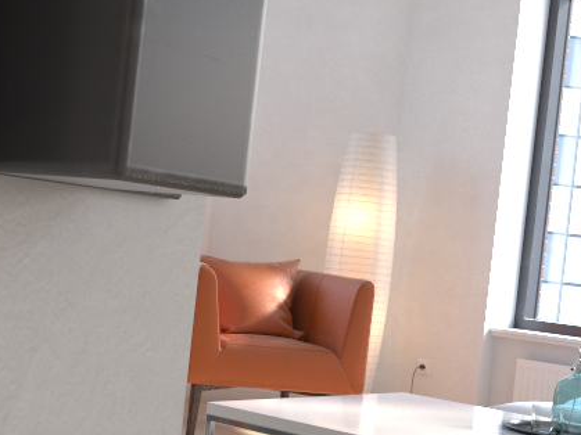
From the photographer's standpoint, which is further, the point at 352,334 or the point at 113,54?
the point at 352,334

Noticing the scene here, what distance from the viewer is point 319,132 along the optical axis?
22.8 feet

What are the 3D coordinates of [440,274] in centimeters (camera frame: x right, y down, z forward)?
(80, 31, 680)

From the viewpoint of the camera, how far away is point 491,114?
22.0 feet

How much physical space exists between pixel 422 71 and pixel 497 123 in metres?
0.56

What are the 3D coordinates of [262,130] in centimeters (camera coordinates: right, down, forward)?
(-16, -48, 690)

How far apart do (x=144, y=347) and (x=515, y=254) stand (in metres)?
6.58

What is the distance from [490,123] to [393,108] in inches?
23.1

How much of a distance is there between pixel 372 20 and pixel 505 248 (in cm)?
147

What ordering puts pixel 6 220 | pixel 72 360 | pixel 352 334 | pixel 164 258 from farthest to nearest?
1. pixel 352 334
2. pixel 164 258
3. pixel 72 360
4. pixel 6 220

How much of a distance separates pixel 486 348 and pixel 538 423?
3101 mm

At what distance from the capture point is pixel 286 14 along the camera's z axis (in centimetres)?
693

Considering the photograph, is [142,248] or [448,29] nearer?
[142,248]

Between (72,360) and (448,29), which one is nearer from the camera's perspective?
(72,360)

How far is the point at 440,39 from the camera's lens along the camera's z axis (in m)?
6.93

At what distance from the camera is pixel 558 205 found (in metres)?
6.96

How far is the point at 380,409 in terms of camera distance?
3.78 meters

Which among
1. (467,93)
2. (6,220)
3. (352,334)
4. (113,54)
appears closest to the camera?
(113,54)

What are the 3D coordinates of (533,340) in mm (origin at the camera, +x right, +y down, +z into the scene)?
(1244, 638, 6548)

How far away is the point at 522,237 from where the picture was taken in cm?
691

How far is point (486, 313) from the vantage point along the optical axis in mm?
6630

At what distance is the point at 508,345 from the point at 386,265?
0.81 meters

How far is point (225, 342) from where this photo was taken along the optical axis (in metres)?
5.54
